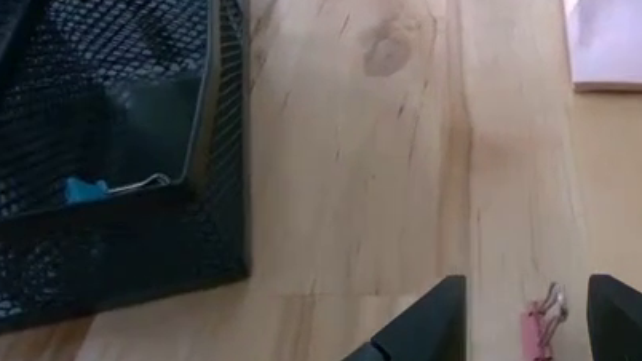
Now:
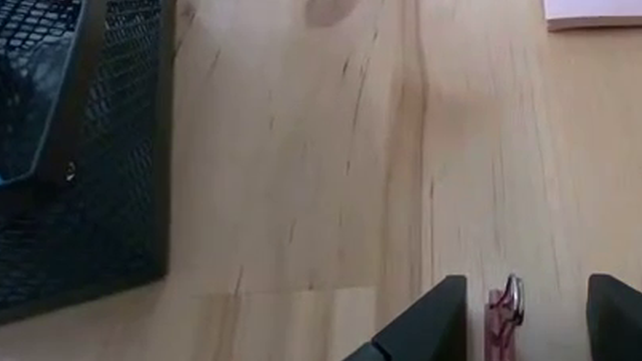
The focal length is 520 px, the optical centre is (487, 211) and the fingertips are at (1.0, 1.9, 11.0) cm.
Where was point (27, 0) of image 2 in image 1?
[130, 39]
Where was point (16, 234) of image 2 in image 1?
[123, 235]
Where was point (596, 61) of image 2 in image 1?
[615, 118]
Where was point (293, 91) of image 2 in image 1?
[355, 129]
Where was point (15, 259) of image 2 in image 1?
[124, 256]
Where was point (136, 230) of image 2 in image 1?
[224, 238]
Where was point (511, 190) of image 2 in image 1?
[546, 222]
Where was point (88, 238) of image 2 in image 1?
[188, 242]
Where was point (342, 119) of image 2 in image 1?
[399, 153]
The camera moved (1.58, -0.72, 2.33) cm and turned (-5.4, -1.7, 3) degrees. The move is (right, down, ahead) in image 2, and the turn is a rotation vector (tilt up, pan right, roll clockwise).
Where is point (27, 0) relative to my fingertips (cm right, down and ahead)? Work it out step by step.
Match in image 1: (130, 39)
Lens distortion: small
Corrected for the turn = (130, 39) rotated by (5.4, 1.7, -3) degrees = (131, 6)
Parallax in x = 131 - 27 = 104 px
Pixels from centre = 131 - 487 = -356 px
Depth = (focal length * move right - pixels from centre * move ahead) / parallax = (520 * 1.58 - (-356) * 2.33) / 104 = (821.6 - (-829.48)) / 104 = 1651.08 / 104 = 15.9 cm
Right of the camera ~ -14.3 cm
Down from the camera ~ -6.6 cm
Offset = (right, down, depth) - fingertips = (-14.3, -6.6, 15.9) - (1.0, 1.9, 11.0) = (-15.3, -8.5, 4.9) cm
Between the fingers? no
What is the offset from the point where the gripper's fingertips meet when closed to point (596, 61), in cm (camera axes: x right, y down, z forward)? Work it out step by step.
Match in image 1: (615, 118)
Lens distortion: small
Corrected for the turn = (615, 118) rotated by (5.4, 1.7, -3) degrees = (628, 58)
Parallax in x = 628 - 596 = 32 px
Pixels from centre = 628 - 487 = 141 px
Depth = (focal length * move right - pixels from centre * move ahead) / parallax = (520 * 1.58 - 141 * 2.33) / 32 = (821.6 - 328.53) / 32 = 493.07 / 32 = 15.4 cm
Right of the camera = (x - centre x) * depth / focal length = (596 - 487) * 15.4 / 520 = 3.2 cm
Down from the camera = (y - centre y) * depth / focal length = (61 - 211) * 15.4 / 520 = -4.4 cm
Offset = (right, down, depth) - fingertips = (3.2, -4.4, 15.4) - (1.0, 1.9, 11.0) = (2.2, -6.3, 4.4) cm
Between the fingers? no
